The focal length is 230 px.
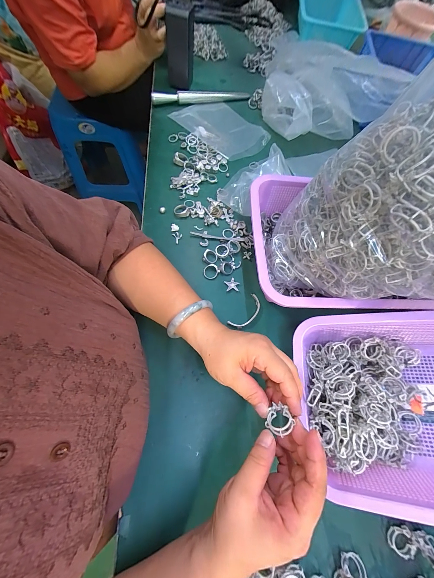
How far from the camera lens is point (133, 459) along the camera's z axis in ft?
0.856

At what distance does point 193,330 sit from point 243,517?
0.164 meters

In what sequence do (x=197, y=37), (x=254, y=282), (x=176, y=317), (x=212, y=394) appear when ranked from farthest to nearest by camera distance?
(x=197, y=37) → (x=254, y=282) → (x=212, y=394) → (x=176, y=317)

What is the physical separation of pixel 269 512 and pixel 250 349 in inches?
5.06

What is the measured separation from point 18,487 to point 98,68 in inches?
33.76

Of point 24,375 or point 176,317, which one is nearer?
point 24,375

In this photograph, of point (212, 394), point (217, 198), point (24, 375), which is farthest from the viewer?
point (217, 198)

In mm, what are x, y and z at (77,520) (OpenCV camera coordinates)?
(-106, 176, 172)

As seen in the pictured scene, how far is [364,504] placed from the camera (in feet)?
0.721

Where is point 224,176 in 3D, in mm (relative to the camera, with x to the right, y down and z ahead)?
(15, -233, 464)

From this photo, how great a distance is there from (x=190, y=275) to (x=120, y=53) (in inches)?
26.03

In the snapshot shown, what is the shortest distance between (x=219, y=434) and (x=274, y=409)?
0.342 feet

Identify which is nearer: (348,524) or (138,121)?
(348,524)

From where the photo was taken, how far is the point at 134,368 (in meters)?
0.248

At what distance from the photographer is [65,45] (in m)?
0.538

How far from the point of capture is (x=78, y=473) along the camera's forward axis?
0.590ft

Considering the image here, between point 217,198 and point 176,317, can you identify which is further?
point 217,198

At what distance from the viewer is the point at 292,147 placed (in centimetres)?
50.8

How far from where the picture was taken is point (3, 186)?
0.515 feet

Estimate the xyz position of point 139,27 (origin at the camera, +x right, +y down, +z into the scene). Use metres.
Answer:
(-0.167, -0.565, 0.486)

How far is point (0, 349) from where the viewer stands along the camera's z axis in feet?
0.496

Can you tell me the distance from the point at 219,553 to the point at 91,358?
0.186 m

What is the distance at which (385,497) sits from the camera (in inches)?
8.66
